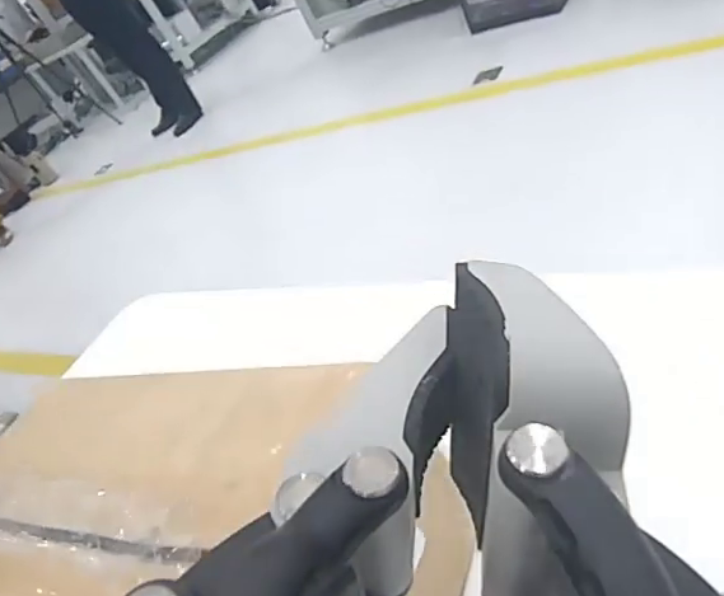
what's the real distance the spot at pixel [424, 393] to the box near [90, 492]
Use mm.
Approximately 330mm.

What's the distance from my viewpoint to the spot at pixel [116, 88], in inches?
Estimated at 194.6in.

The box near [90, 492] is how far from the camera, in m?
Estimated at 0.372m.

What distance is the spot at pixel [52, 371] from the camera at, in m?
2.369m or so.

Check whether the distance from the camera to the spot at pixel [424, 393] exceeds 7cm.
yes

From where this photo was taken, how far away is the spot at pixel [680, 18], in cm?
I'd say 210.9cm.

